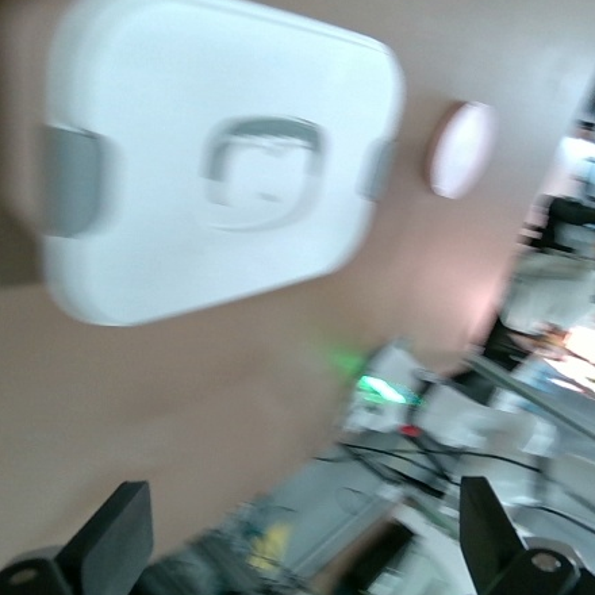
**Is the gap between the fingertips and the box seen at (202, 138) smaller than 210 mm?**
no

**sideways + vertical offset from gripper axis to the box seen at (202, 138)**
left 89 mm, up 151 mm

